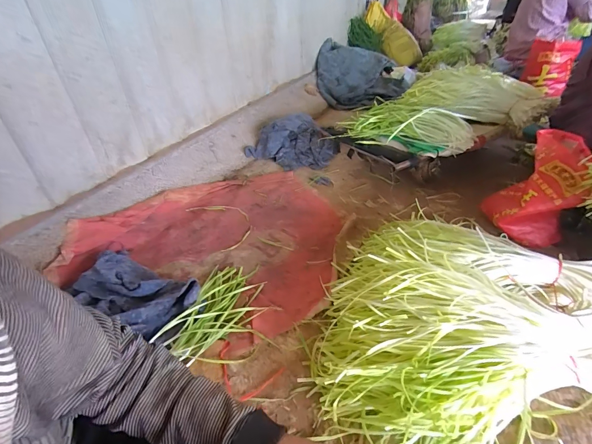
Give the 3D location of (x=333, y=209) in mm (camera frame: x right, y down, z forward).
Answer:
(158, -52, 1377)

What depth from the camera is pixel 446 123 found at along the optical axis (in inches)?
58.09

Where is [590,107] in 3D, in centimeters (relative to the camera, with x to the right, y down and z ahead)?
(101.8, -39.8, 112.3)

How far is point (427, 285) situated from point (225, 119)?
155.6cm

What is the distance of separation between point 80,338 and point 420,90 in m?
1.853

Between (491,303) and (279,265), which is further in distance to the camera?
(279,265)

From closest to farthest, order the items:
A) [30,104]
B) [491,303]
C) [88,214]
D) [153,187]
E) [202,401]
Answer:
[202,401] → [491,303] → [30,104] → [88,214] → [153,187]

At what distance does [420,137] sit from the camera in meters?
1.519

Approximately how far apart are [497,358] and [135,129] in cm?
151.0

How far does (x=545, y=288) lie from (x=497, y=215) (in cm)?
36.5

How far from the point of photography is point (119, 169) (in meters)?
1.415

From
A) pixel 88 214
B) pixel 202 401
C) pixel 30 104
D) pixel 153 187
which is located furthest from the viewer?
pixel 153 187

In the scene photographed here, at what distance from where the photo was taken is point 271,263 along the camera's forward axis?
1.136 metres

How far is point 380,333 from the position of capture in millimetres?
746

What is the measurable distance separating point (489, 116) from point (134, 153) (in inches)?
67.09

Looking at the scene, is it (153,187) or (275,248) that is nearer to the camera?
(275,248)

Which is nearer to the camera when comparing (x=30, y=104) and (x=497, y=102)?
(x=30, y=104)

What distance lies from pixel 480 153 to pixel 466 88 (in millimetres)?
414

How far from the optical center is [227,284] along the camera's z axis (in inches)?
40.33

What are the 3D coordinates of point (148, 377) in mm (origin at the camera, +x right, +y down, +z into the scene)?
(-142, 150, 312)

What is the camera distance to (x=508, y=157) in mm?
1744

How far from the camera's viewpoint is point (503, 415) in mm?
632

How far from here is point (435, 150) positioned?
4.542 ft
